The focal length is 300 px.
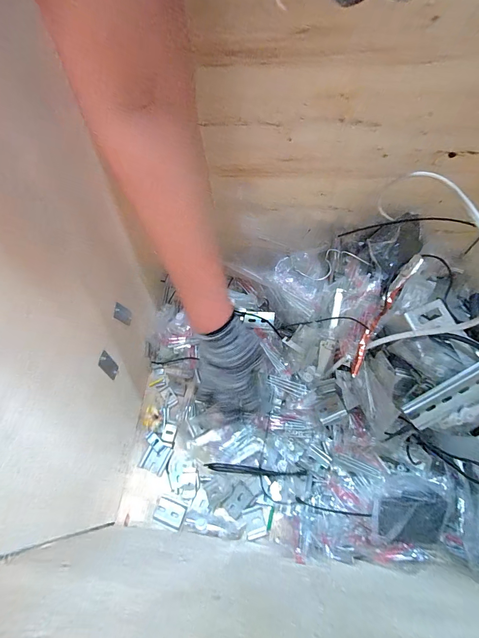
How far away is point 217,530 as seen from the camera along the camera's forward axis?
1.261ft

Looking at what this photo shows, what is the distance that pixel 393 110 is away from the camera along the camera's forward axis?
32.2 centimetres

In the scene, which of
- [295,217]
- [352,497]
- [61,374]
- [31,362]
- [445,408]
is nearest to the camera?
[31,362]

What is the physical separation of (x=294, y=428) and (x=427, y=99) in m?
0.43

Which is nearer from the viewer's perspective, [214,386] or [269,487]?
[269,487]

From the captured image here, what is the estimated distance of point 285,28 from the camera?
27.3 cm

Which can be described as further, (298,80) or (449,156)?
(449,156)

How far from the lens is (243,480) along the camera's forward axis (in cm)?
40.6

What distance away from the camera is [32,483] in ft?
0.86

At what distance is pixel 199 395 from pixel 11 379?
27.8 centimetres

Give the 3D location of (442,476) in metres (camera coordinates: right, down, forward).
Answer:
(0.256, 0.199, 0.373)

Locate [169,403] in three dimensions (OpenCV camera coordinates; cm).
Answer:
(-11.3, 13.6, 47.7)

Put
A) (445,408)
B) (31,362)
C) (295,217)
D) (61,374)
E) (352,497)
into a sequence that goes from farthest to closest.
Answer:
(295,217), (352,497), (445,408), (61,374), (31,362)

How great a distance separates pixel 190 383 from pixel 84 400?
0.18 metres

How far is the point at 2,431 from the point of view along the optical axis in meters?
0.23

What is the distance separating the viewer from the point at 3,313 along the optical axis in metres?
0.23

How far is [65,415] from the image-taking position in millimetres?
304

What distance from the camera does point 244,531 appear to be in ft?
1.28

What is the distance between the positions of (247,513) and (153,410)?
0.20 metres

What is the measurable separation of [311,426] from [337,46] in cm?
44.8

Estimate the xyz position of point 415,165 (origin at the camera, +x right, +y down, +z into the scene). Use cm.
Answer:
(21.8, -19.0, 36.6)

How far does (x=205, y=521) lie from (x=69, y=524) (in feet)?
0.54

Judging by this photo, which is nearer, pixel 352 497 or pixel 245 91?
pixel 245 91
